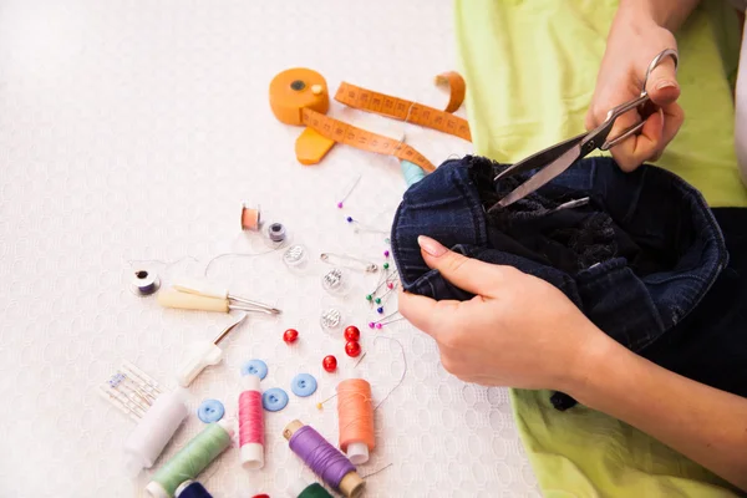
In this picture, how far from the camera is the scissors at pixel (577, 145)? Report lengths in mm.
619 mm.

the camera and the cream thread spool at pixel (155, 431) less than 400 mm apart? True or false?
False.

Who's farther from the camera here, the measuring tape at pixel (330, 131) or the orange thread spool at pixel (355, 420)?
The measuring tape.

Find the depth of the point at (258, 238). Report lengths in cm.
73 cm.

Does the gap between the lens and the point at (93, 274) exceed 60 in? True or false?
False.

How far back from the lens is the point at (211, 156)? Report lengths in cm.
79 cm.

